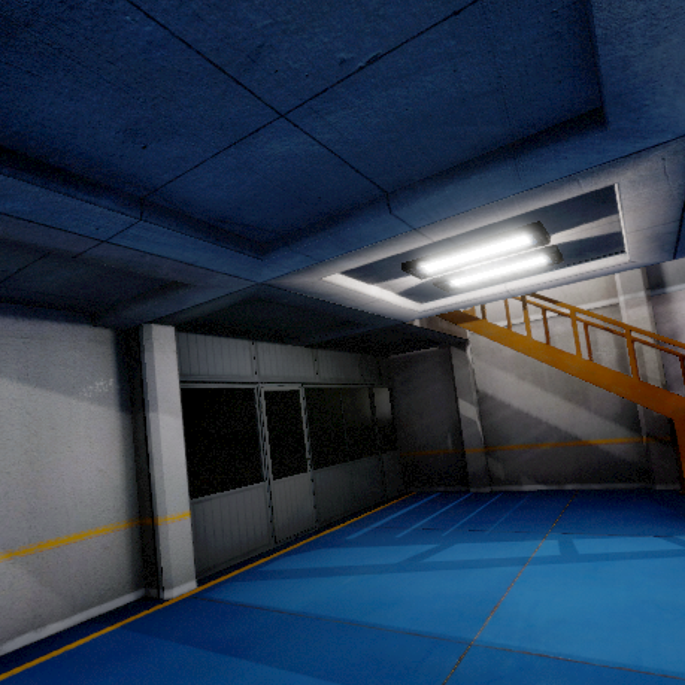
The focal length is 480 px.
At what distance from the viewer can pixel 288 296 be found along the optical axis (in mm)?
6234

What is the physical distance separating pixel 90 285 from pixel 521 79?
468cm

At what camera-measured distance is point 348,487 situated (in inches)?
420

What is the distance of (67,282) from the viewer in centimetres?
519

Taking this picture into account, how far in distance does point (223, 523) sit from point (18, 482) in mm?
3106

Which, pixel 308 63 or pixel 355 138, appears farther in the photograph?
pixel 355 138

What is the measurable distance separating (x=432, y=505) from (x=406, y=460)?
238cm

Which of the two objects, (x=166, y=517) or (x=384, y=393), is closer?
(x=166, y=517)

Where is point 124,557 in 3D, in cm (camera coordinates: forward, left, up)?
(611, 297, -293)

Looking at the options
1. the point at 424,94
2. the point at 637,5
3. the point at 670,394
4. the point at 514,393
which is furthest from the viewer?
the point at 514,393

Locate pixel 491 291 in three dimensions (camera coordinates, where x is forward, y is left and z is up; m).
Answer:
(7.65, -2.29, 0.75)

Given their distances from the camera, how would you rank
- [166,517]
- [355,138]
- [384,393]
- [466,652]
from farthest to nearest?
[384,393]
[166,517]
[466,652]
[355,138]

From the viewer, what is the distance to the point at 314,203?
4171 mm

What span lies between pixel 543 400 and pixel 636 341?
2312 mm

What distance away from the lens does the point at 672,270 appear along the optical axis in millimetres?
10449

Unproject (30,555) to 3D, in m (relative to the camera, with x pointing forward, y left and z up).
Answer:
(5.16, 3.63, -2.49)

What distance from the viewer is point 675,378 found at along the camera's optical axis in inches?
402

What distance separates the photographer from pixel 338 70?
270 centimetres

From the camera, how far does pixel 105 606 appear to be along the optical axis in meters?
5.74

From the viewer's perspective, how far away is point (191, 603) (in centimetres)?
580

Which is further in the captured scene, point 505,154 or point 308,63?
point 505,154

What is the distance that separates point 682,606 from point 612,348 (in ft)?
23.7

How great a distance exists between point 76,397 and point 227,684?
4023 mm
